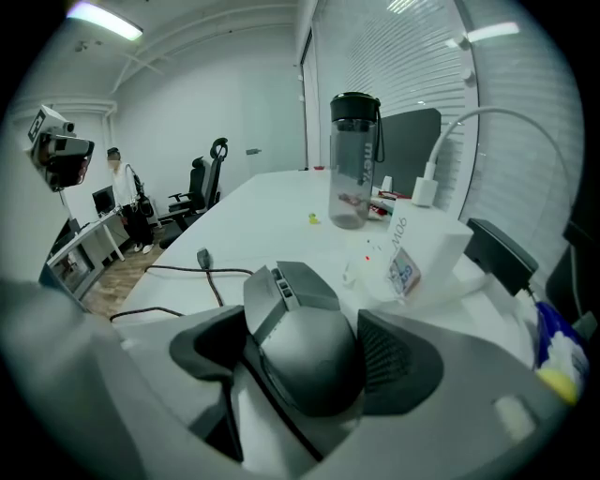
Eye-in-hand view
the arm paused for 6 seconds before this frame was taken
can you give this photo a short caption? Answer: robot gripper at an office desk
Seen from the camera, which is farther off, the grey computer mouse near (292, 314) or the point at (344, 296)? Answer in a sentence. Answer: Given the grey computer mouse near (292, 314) and the point at (344, 296), the farther one from the lens is the point at (344, 296).
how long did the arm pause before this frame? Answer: 6 seconds
Which is closest to the camera between the spot near (412, 254) and the point at (352, 168)? Answer in a sentence. Answer: Between the spot near (412, 254) and the point at (352, 168), the one closer to the camera is the spot near (412, 254).
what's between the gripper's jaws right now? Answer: a grey computer mouse
The point at (321, 140) — depth in inches? Answer in a sentence. Answer: The picture puts the point at (321, 140) at a depth of 45.6 in.
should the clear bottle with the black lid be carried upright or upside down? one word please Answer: upright
How far is the point at (344, 296) from the spot near (412, 254) in inches? Answer in a sentence. Answer: The straight-line distance between the point at (344, 296) and the spot near (412, 254) is 2.9 in.
